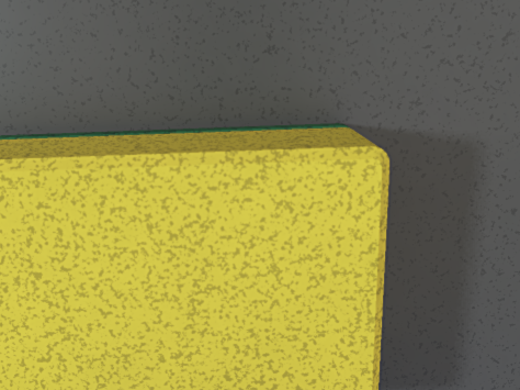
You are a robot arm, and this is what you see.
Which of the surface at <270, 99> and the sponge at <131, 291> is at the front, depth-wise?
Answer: the sponge at <131, 291>
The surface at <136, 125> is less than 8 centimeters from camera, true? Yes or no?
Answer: no
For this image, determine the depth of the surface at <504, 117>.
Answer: 12.9 centimeters
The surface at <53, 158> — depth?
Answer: 9.4 centimeters
